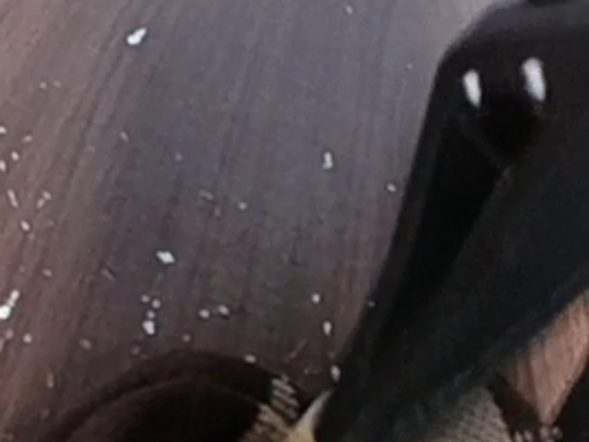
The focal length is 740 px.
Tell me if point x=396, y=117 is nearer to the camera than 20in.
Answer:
Yes
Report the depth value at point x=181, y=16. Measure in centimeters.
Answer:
21.6cm
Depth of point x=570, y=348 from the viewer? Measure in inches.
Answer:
7.9in
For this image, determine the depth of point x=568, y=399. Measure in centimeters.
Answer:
14.1cm
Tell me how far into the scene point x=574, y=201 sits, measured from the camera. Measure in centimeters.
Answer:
8.5cm
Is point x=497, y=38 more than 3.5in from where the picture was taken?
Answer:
Yes
